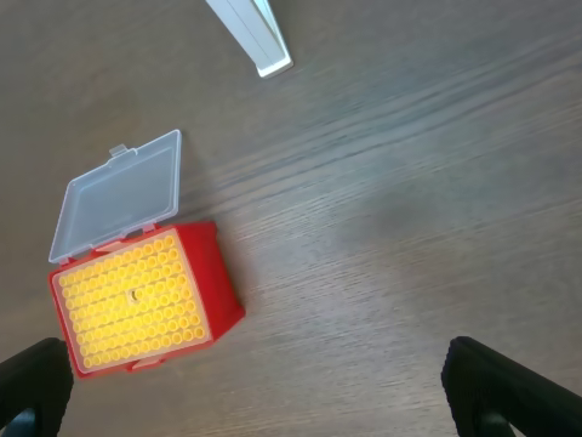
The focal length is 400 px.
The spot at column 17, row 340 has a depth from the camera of 37.8 cm.
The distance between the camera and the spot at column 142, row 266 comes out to 26.9 cm.
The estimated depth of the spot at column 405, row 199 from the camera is 27.9 cm.
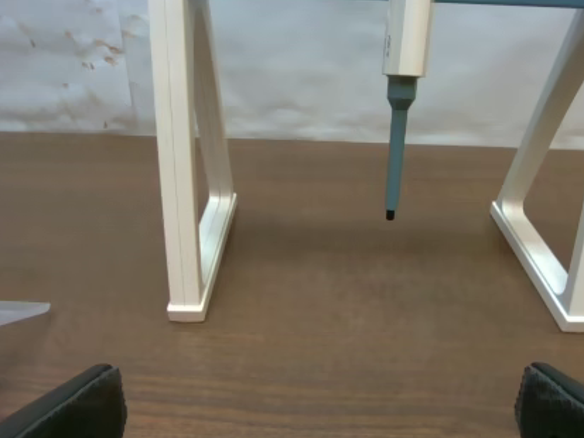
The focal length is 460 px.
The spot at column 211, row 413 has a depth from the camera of 27.1 cm.
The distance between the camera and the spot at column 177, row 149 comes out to 29.7 cm.
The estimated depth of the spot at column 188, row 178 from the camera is 30.3 cm.
